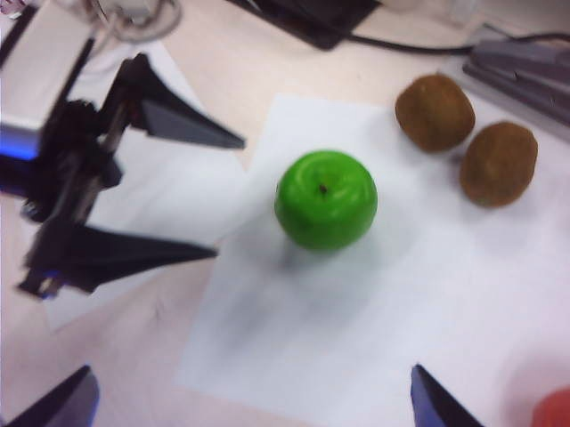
If something is placed just left of the kiwi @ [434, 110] in the picture, is it on the side of the kiwi that faces the grey stapler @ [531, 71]?

No.

If the kiwi were pushed sideways until it fit snugly against the grey stapler, which way would it travel in the photo, left or right?

Right.

Looking from the bottom of the picture upward, is the grey stapler seen later than the green apple?

Yes.

